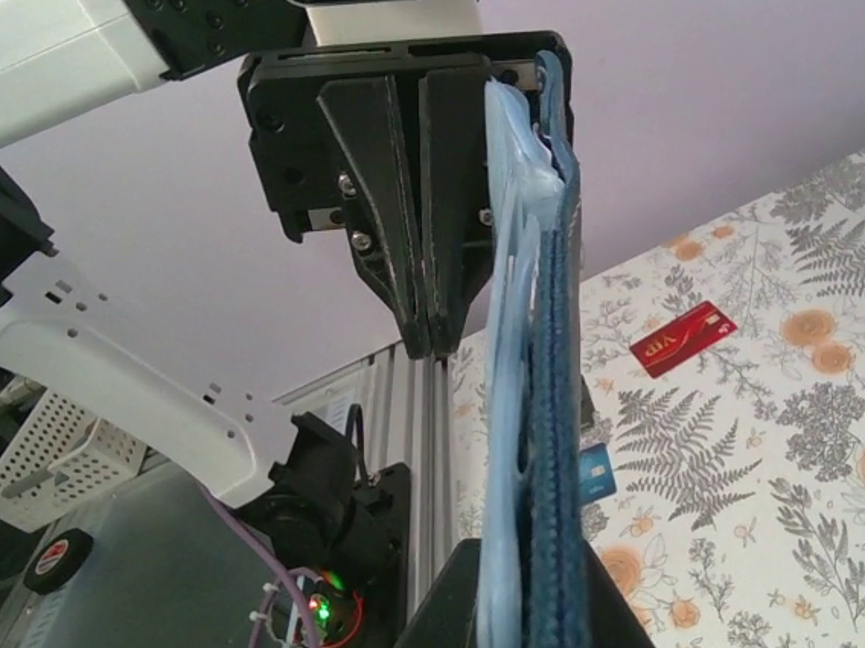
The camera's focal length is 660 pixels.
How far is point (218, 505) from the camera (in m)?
0.458
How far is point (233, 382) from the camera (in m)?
0.442
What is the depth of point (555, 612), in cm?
6.0
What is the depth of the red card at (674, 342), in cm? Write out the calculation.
Real size ≈ 8.4 cm
Opposite edges: (641, 363), (722, 314)
Size in pixels = sqrt((722 - 641)^2 + (363 - 314)^2) = 95 px
Depth = focal length * real size / size in pixels = 660 * 8.4 / 95 = 58.4 cm
